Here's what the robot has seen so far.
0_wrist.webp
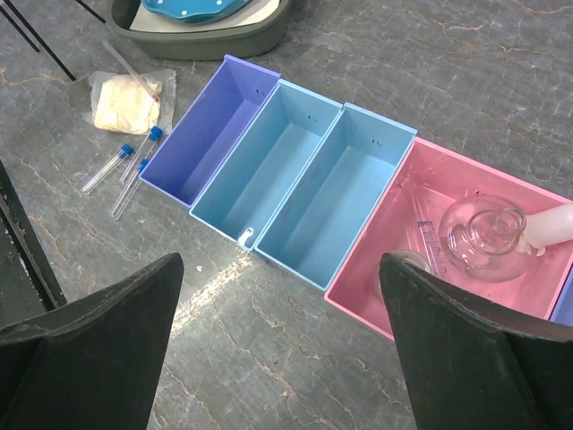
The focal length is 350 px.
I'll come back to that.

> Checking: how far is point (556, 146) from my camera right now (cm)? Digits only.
36.5
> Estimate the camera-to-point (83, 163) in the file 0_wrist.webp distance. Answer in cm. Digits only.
46.8
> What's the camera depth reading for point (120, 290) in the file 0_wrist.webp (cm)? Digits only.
10.3
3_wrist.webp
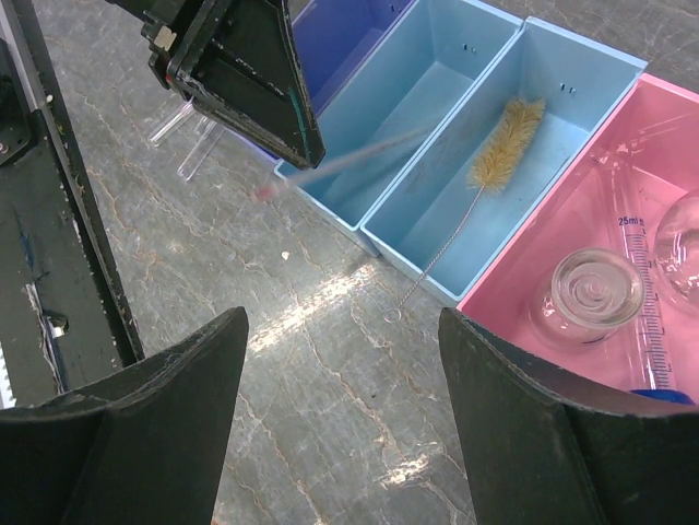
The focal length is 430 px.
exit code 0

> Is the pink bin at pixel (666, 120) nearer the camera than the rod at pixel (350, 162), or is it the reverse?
pink bin
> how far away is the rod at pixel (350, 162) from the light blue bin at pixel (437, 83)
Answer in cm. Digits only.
9.6
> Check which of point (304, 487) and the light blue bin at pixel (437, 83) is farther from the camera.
light blue bin at pixel (437, 83)
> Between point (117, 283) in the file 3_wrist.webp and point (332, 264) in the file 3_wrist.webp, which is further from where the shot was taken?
point (117, 283) in the file 3_wrist.webp
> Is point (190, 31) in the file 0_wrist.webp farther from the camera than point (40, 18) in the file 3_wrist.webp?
no
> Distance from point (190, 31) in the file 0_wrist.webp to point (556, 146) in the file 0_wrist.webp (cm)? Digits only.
45.9
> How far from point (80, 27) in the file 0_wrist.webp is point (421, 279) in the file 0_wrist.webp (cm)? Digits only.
66.9
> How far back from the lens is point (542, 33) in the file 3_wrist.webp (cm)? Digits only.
25.5
